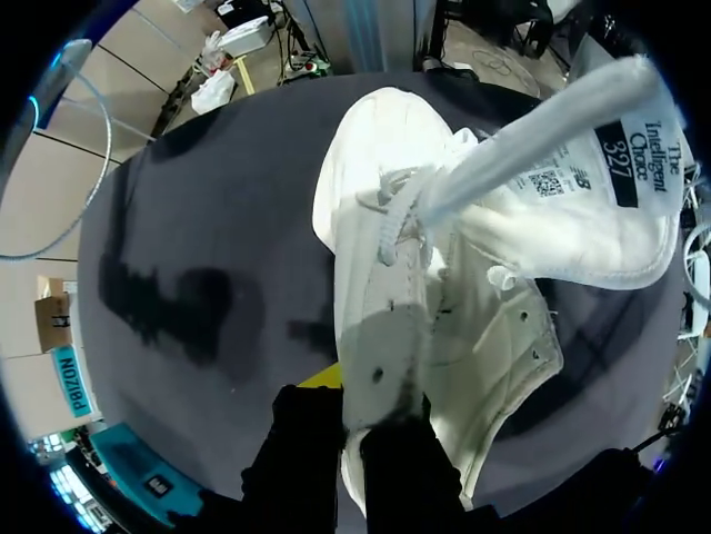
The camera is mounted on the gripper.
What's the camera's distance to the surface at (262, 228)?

20.7 cm

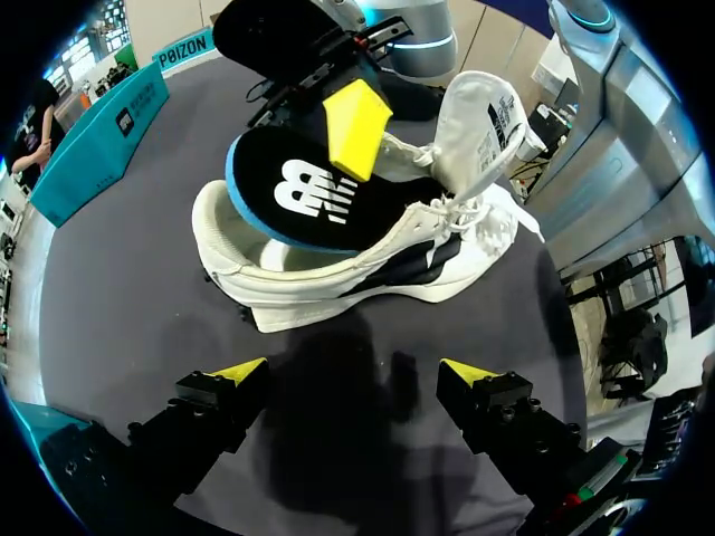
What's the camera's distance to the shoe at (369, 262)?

12.1 cm

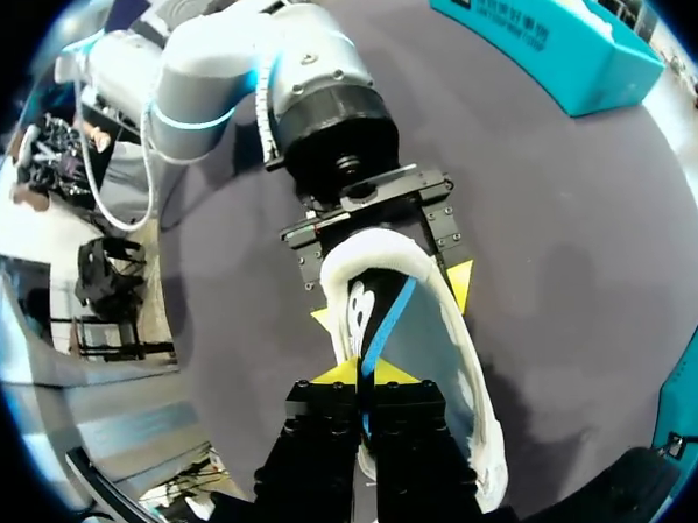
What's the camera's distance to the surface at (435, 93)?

22.9 cm

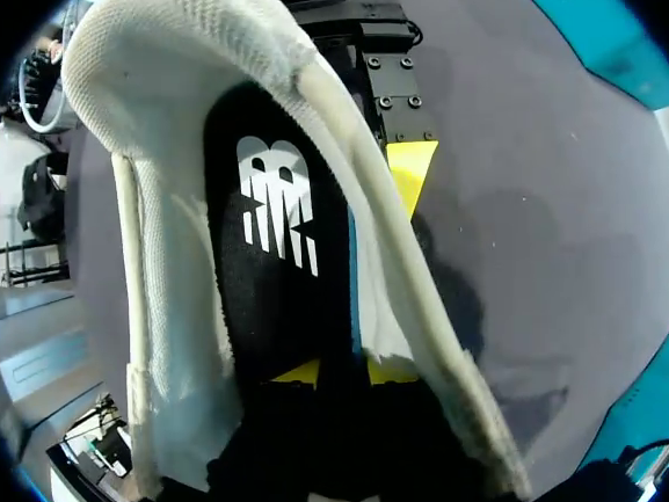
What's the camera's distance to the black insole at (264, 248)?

9.7 cm

